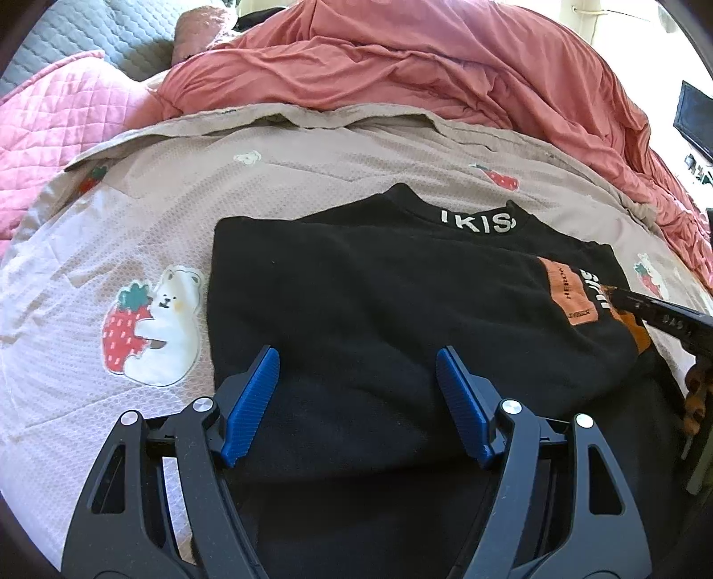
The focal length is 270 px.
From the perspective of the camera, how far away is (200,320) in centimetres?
14.6

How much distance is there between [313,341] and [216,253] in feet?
0.284

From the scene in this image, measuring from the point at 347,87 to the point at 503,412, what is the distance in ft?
1.520

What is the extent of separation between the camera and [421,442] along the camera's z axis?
92 millimetres

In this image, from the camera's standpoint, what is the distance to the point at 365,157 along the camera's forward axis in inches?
11.30

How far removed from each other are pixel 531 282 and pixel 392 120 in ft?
1.086

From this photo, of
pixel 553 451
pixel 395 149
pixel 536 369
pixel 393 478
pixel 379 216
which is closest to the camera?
pixel 553 451

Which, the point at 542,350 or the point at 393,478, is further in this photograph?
the point at 542,350

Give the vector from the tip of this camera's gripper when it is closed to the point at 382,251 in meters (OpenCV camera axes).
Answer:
(0.015, -0.053, 0.025)

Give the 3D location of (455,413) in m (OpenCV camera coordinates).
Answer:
(0.036, 0.047, 0.087)

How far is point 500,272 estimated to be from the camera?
0.165m

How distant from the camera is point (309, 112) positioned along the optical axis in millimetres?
362

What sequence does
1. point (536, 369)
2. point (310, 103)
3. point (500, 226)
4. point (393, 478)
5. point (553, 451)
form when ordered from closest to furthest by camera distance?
1. point (553, 451)
2. point (393, 478)
3. point (536, 369)
4. point (500, 226)
5. point (310, 103)

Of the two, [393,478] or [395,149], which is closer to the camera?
[393,478]

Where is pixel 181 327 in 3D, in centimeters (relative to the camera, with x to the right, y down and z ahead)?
(-10.6, 2.6, 14.1)

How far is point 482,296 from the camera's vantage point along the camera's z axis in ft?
0.490

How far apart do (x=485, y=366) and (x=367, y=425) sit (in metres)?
0.063

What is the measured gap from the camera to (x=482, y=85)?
0.385 metres

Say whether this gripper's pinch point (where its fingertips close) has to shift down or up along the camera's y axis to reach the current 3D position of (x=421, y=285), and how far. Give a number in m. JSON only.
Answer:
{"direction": "up", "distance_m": 0.034}

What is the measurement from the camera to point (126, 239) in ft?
0.584

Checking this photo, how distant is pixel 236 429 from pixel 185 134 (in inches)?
15.31

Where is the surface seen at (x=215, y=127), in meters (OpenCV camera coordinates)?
(-0.199, -0.221, 0.305)

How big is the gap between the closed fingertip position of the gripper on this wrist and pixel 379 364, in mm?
23

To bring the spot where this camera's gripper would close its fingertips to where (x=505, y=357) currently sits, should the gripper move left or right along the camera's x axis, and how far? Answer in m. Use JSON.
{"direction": "right", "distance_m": 0.076}

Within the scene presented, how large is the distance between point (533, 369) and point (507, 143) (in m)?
0.438

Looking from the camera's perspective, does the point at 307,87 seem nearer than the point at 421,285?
No

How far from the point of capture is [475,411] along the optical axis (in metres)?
0.072
